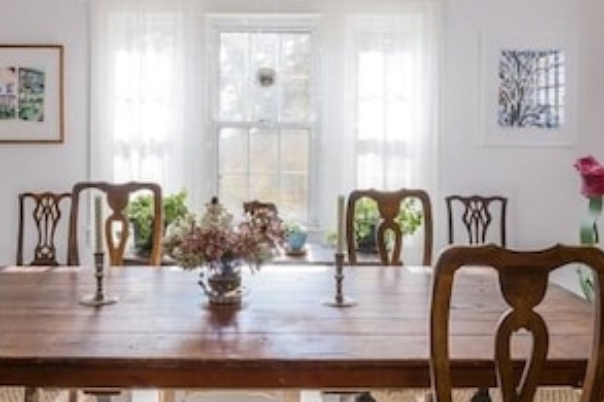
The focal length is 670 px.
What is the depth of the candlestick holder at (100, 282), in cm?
212.1
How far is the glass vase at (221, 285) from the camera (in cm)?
209.0
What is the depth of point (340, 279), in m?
2.123
